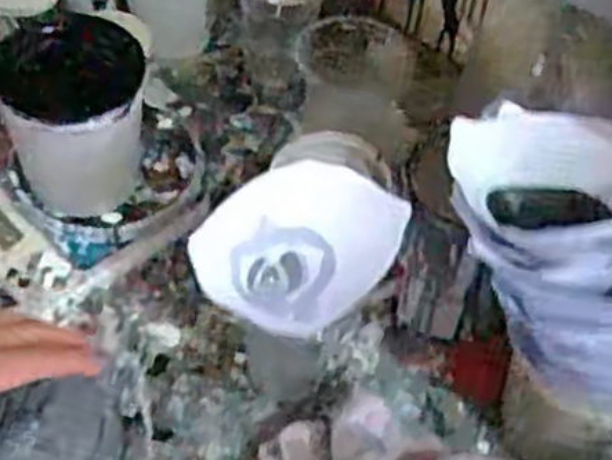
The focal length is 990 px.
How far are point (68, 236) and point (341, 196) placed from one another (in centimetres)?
22.7

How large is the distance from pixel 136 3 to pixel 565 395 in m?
0.493

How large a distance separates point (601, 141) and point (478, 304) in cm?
14.6

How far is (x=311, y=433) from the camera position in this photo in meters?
0.648

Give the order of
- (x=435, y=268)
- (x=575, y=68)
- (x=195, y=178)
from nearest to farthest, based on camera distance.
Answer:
(x=575, y=68) < (x=435, y=268) < (x=195, y=178)

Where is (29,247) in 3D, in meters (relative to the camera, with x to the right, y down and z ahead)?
(-0.208, 0.013, 0.750)

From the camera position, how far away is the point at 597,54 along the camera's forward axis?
58.7 centimetres

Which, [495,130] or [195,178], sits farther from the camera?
[195,178]

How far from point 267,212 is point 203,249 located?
0.073 m

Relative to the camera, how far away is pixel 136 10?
85.4 centimetres

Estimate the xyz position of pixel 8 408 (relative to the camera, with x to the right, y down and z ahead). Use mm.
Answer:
(-165, 99, 555)

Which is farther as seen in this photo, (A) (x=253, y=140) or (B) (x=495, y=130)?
(A) (x=253, y=140)

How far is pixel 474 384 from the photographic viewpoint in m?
0.713

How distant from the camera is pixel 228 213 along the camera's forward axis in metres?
0.594

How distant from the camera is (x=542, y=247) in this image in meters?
0.555

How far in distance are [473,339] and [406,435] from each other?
10.3 centimetres

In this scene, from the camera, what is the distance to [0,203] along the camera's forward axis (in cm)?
76.7

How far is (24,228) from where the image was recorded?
0.754 metres

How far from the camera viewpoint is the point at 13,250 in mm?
753

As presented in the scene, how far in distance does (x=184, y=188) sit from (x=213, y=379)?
15.3 centimetres

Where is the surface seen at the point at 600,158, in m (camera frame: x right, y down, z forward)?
(0.180, -0.044, 0.608)

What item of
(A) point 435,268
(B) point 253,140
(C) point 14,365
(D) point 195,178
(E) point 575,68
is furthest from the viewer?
(B) point 253,140

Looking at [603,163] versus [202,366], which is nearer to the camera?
[603,163]
